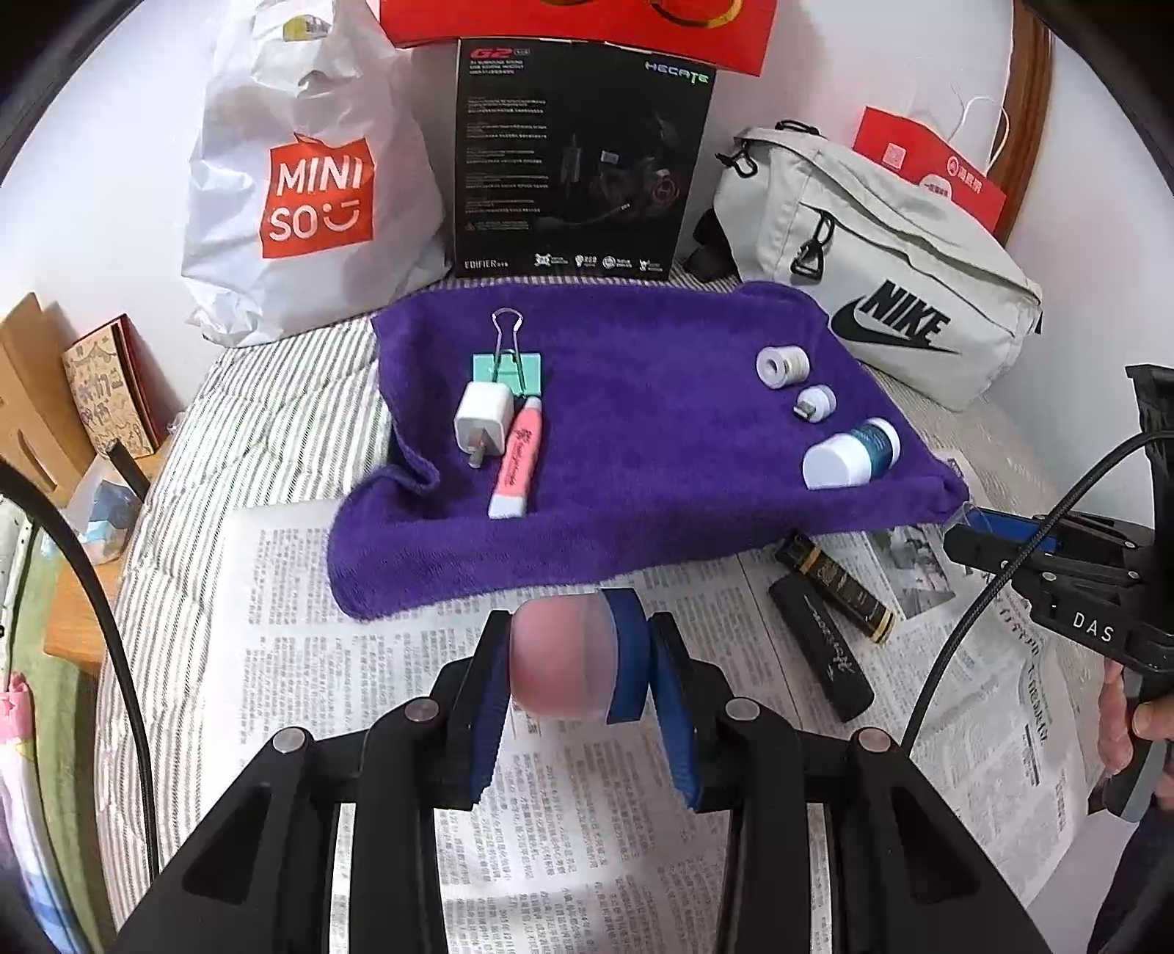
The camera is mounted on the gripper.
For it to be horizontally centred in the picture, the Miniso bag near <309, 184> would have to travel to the right.
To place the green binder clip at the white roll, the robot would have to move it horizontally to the right in the image.
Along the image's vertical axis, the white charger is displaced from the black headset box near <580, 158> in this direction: down.
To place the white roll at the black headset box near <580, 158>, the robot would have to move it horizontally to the left in the image.
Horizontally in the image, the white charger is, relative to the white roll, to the left.
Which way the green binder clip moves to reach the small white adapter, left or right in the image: right.
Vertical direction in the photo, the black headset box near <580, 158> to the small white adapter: down.
